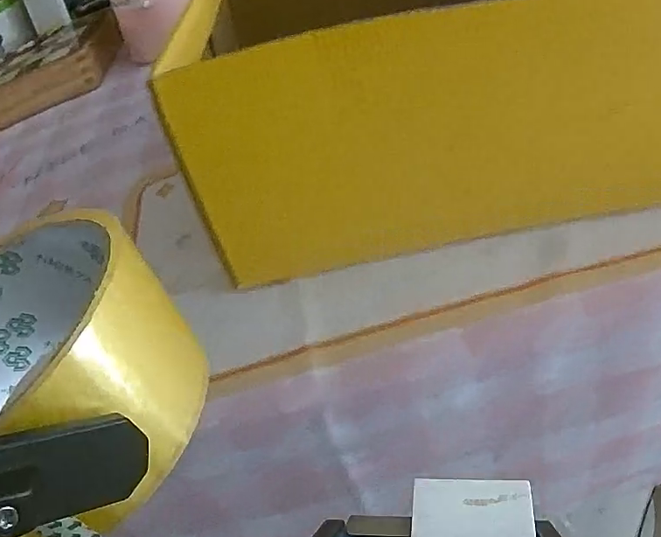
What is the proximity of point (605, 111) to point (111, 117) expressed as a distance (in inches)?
16.60

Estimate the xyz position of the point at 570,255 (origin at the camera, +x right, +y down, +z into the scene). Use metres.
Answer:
(0.109, -0.008, 0.288)

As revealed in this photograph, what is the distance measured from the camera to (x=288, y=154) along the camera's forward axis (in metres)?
0.272

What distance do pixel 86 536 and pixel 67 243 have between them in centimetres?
7.9

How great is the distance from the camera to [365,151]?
273 millimetres

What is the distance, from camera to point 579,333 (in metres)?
0.258

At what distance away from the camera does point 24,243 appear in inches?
6.98

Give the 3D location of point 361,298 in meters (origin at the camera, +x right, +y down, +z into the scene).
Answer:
(0.014, 0.014, 0.298)

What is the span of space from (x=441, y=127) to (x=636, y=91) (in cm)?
8.8

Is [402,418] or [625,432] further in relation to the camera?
[625,432]

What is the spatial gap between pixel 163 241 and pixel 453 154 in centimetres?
18.0

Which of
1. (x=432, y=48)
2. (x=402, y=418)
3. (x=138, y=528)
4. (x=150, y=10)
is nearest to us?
(x=432, y=48)

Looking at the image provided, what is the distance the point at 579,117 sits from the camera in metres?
0.266

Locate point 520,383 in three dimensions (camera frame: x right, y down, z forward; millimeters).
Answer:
(80, 48, 265)

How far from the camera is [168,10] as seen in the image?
1.950 feet

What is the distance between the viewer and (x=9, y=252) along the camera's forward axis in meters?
0.179

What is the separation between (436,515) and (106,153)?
1.445 ft

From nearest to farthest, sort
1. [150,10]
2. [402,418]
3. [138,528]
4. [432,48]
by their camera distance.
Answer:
[432,48] → [402,418] → [138,528] → [150,10]

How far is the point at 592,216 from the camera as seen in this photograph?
301 mm

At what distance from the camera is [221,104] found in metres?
0.255

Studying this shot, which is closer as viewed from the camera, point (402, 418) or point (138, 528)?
point (402, 418)

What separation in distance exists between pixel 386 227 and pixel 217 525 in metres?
0.165

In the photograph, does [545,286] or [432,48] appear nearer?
[432,48]
